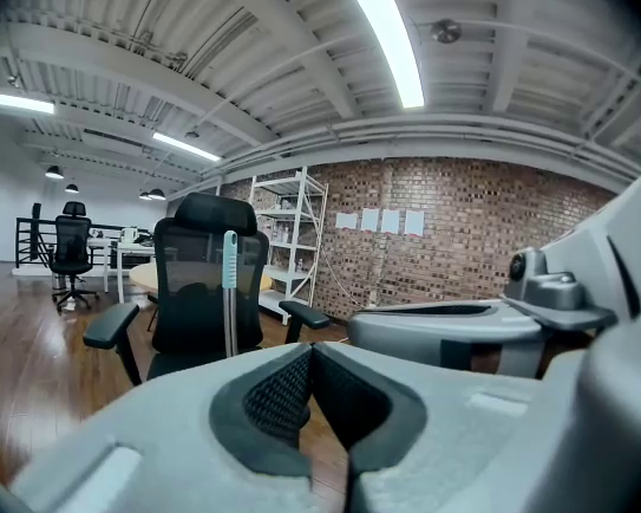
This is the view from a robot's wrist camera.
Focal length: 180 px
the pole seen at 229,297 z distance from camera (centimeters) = 29.5
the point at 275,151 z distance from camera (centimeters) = 286.6
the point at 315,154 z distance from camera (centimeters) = 282.0
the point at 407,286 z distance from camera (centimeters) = 206.8
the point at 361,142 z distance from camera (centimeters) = 241.8
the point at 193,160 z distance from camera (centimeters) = 365.2
